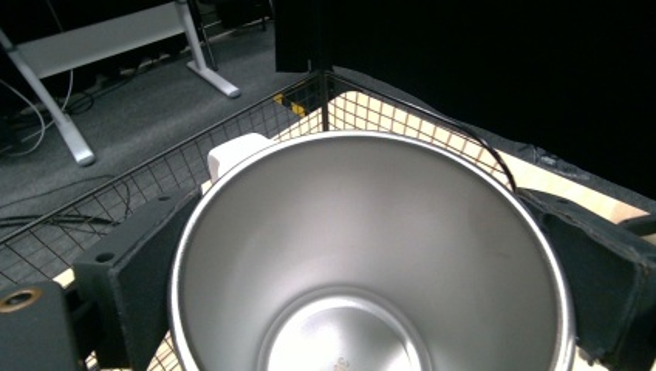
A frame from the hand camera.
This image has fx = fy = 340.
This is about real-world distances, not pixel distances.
The point at x=348, y=119 and the point at x=232, y=54 sit about 1.85 m from each other.
Between the point at x=242, y=64 and the point at x=82, y=28, the one that comes first in depth is the point at x=82, y=28.
Out of the point at x=226, y=17 and the point at x=348, y=119, closest to the camera is the point at x=348, y=119.
The range from the camera to the point at x=23, y=76 is 1.46 m.
The point at x=232, y=54 is more remote from the camera than the point at x=293, y=33 by 0.76 m.
A string stretched from the point at x=242, y=64 to the point at x=226, y=17 would measure 0.49 m.
